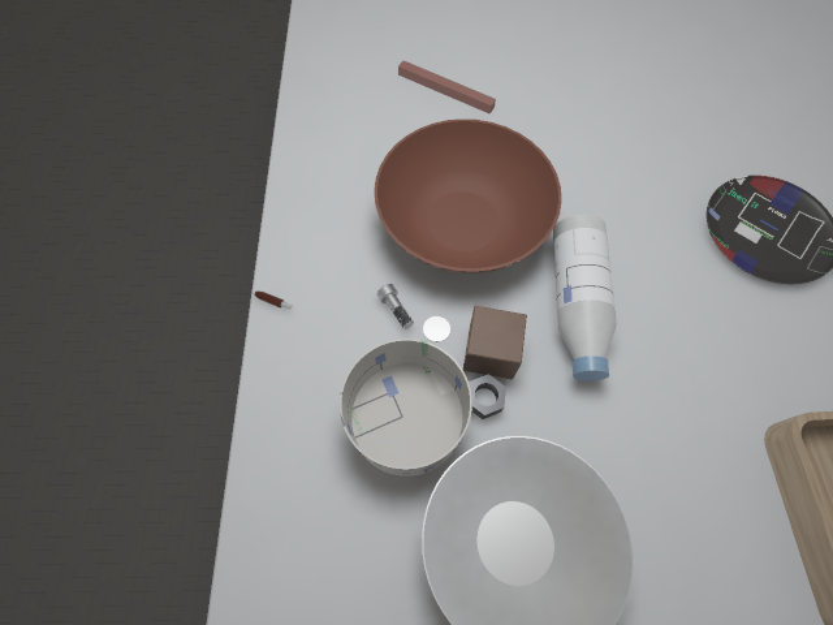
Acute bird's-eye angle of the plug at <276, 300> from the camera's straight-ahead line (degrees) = 66 deg
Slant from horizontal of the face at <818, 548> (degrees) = 90 deg
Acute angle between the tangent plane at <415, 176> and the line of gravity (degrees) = 43 deg
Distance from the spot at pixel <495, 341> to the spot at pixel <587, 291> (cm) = 10 centimeters
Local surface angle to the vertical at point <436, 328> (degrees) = 90 deg
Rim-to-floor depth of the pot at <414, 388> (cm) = 5 centimeters
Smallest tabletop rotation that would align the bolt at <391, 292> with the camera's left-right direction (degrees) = 58 deg
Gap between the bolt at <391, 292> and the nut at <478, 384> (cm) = 8 centimeters
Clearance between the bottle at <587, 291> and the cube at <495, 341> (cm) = 3 centimeters
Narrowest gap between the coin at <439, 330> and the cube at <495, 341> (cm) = 2 centimeters
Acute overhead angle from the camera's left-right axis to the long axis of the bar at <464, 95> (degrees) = 31 deg
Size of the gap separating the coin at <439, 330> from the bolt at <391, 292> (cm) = 1 centimeter
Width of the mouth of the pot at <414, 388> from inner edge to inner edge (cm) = 10 centimeters
